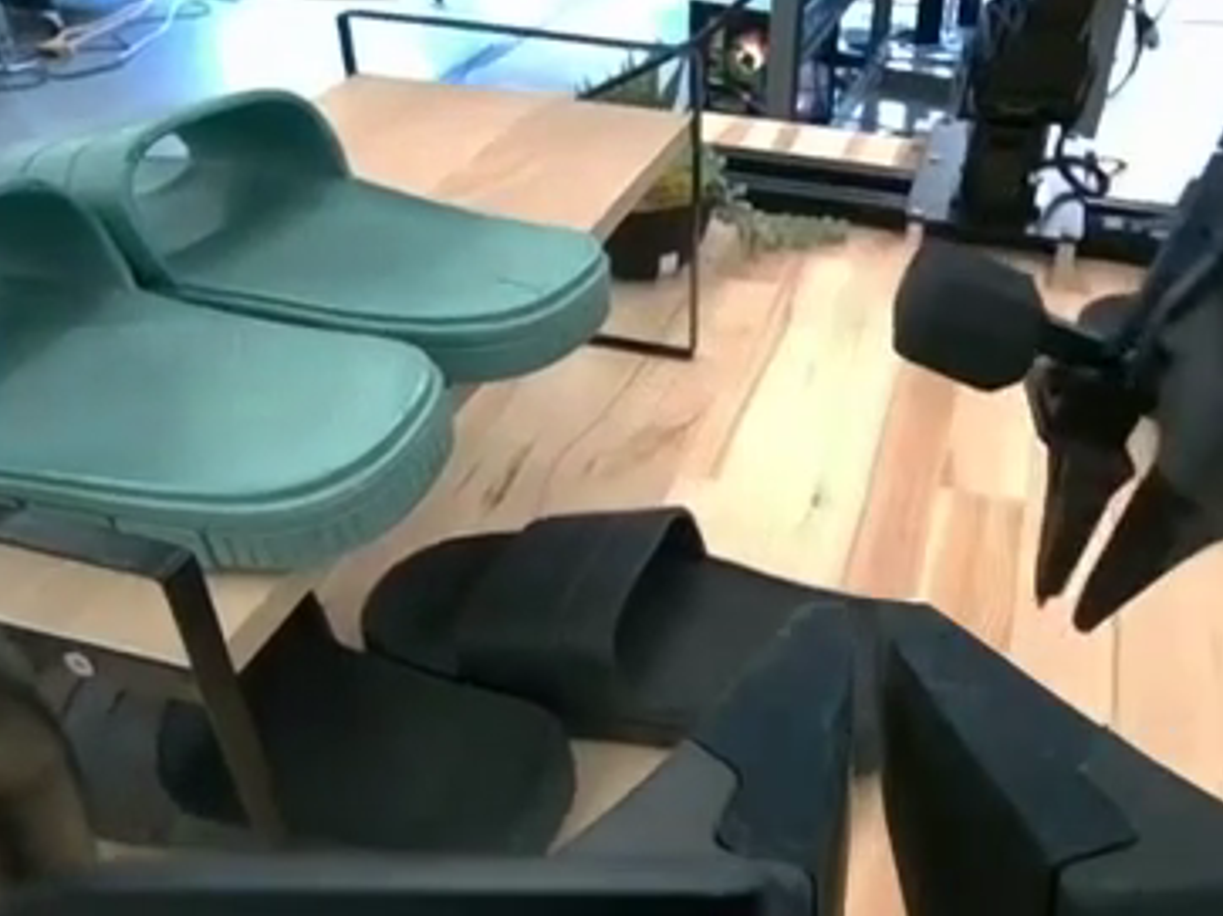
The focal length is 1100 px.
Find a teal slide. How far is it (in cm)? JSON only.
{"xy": [265, 234], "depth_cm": 39.6}
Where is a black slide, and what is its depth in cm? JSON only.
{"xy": [586, 616], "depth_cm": 44.7}
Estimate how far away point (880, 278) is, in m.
0.76
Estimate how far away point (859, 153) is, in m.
0.91
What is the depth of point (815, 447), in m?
0.60
